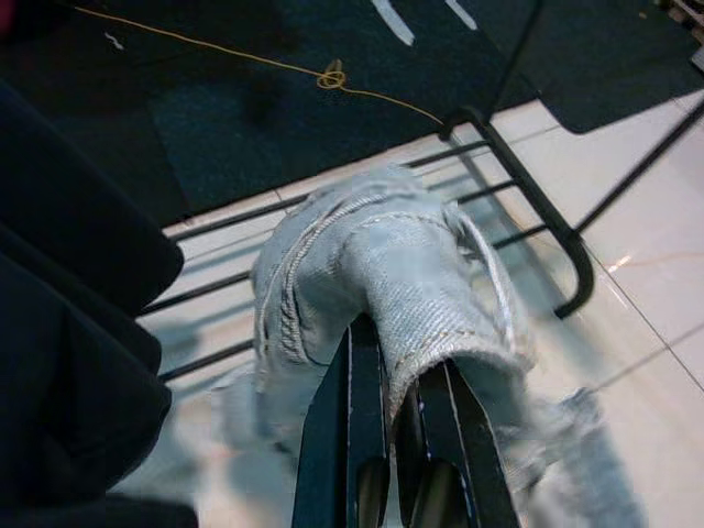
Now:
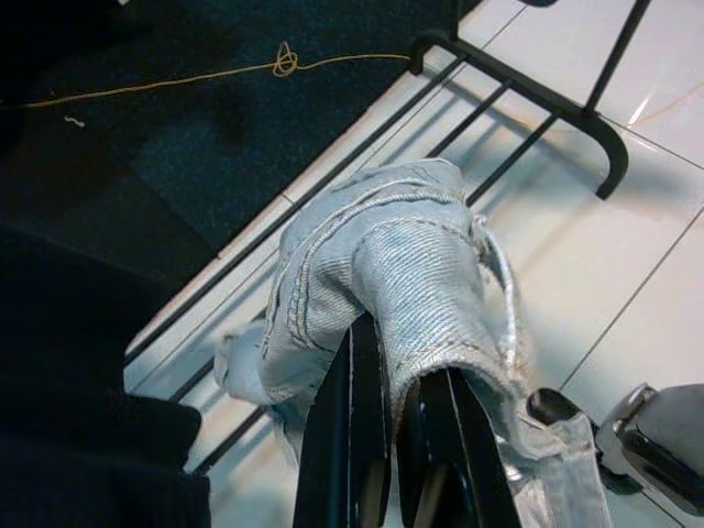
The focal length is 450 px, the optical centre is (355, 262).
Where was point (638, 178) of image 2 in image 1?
[593, 314]
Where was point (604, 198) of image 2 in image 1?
[560, 317]
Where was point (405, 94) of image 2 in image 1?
[424, 151]
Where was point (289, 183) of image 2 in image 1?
[286, 184]
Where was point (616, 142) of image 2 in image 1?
[588, 272]
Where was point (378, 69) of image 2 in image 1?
[411, 121]
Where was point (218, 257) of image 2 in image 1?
[190, 221]
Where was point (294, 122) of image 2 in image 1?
[315, 132]
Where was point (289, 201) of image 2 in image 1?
[279, 198]
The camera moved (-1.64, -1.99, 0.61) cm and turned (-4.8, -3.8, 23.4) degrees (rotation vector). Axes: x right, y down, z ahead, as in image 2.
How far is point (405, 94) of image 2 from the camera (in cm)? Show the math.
Match in image 1: (424, 151)
Lens distortion: small
Without the rotation = (424, 151) rotated by (4.8, 3.8, -23.4) degrees = (397, 85)
Parallax in y = 85 - 94 = -9 px, too small to triangulate
Depth by eye: about 98.6 cm
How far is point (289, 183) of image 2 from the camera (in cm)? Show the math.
Match in image 1: (286, 184)
Lens distortion: small
Without the rotation = (286, 184) rotated by (4.8, 3.8, -23.4) degrees = (282, 175)
Parallax in y = 175 - 183 = -8 px, too small to triangulate
Depth by eye: about 93.3 cm
